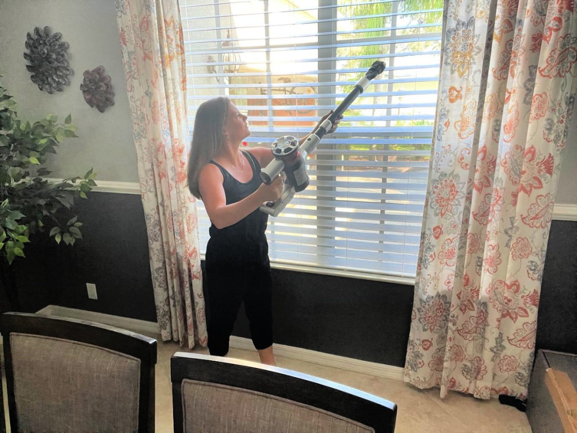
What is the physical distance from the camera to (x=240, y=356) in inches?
85.6

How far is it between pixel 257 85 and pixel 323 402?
4.94 ft

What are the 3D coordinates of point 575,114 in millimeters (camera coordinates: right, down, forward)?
(1077, -384, 1451)

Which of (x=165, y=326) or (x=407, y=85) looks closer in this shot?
(x=407, y=85)

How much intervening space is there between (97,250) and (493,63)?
2.27 meters

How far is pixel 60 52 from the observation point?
6.72 feet

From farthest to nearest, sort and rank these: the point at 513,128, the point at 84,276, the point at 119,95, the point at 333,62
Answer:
the point at 84,276 → the point at 119,95 → the point at 333,62 → the point at 513,128

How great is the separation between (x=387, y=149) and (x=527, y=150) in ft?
1.78

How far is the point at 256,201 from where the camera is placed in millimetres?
1506

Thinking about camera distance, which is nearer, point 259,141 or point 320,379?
point 320,379

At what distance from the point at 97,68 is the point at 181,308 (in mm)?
1355

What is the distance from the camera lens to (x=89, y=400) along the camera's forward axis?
90 cm

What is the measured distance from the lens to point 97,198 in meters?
2.28

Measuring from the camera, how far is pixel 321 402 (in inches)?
28.7

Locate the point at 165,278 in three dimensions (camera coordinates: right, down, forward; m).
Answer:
(-0.69, 0.35, 2.17)

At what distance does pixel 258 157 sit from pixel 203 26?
73 cm

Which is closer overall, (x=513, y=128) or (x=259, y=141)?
(x=513, y=128)

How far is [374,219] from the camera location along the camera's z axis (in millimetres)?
1815

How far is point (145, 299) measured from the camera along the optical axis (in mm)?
2375

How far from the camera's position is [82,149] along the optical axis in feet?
7.27

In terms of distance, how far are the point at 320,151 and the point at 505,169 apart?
783 mm

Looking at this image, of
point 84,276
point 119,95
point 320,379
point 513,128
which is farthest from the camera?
point 84,276

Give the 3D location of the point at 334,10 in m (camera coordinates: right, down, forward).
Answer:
(0.20, -0.88, 1.66)
